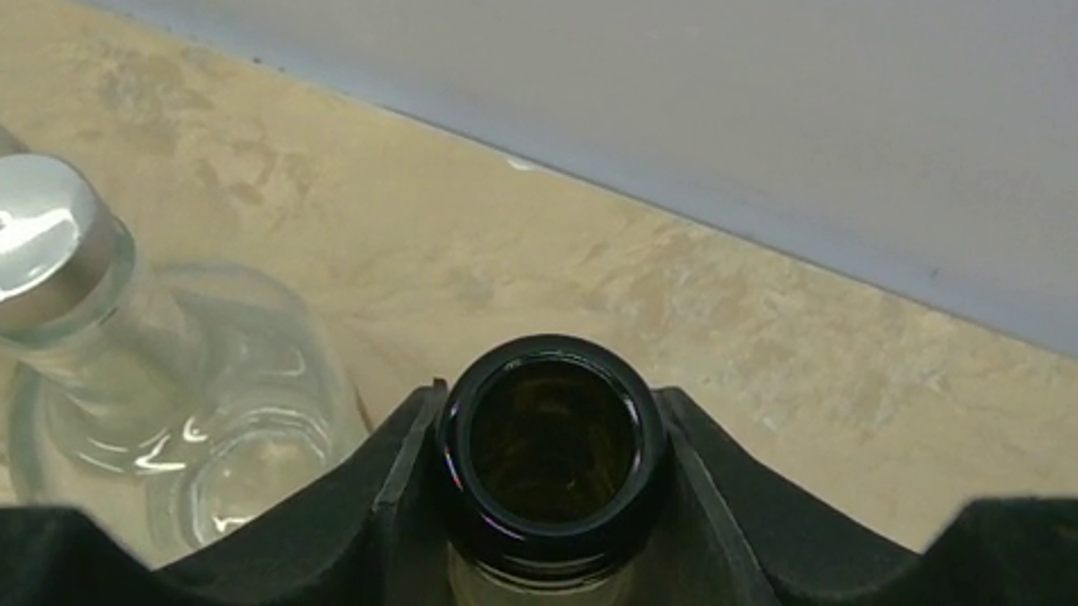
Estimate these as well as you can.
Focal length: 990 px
The black cap: how wide? -> ~2.6 centimeters
How far is the black cap from me, looking through this camera? -> ~12.7 centimeters
